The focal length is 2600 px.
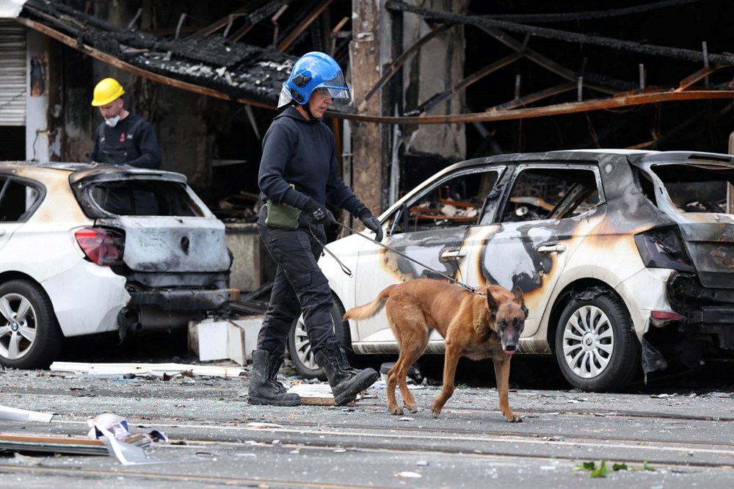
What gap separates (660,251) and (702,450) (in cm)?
623

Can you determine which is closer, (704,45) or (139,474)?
(139,474)

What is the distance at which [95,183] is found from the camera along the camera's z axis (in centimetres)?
2337

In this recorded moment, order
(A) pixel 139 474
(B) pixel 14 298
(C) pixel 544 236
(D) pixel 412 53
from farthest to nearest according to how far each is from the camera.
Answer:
(D) pixel 412 53 > (B) pixel 14 298 > (C) pixel 544 236 > (A) pixel 139 474

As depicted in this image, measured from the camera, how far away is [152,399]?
17.8 m

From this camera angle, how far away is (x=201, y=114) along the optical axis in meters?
34.7

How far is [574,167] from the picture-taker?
19.5 m

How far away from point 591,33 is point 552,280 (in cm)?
1033

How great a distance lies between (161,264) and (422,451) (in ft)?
38.5

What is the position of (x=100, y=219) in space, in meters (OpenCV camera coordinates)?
(-2.35, -0.22, 22.92)

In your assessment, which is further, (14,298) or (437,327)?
(14,298)

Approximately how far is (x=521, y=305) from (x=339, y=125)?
16.2 metres

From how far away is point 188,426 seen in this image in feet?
45.6

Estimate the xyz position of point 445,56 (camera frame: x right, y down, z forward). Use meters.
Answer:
(0.90, -2.16, 29.86)

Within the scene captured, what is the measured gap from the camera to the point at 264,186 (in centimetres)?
1591

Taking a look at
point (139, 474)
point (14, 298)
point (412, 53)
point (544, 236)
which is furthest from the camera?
point (412, 53)

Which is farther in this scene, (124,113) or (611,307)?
(124,113)

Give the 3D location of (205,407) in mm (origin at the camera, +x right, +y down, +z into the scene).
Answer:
(-1011, 1025, 16344)

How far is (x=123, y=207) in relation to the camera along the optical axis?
24266mm

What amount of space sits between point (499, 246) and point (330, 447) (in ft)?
25.1

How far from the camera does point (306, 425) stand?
14.1 m

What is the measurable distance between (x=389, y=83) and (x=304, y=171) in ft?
40.9

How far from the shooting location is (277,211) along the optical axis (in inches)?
636
